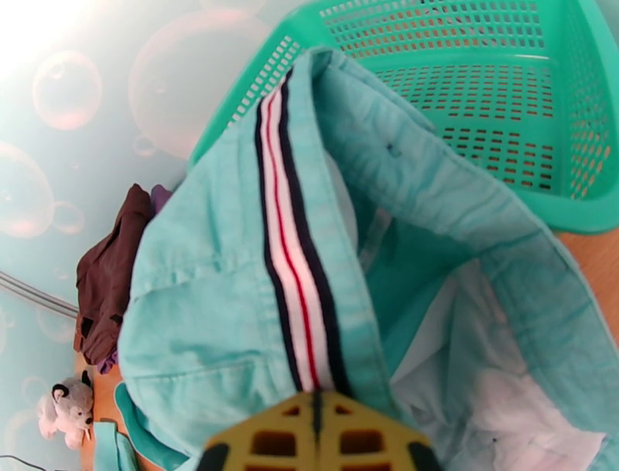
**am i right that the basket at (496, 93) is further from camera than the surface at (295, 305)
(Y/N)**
Y

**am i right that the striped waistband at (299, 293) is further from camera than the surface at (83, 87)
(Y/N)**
N

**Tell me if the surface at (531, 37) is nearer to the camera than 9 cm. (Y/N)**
N

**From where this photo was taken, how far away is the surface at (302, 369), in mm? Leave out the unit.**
92

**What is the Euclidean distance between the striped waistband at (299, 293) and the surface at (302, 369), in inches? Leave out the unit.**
0.9

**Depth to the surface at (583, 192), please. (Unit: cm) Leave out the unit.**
13.3

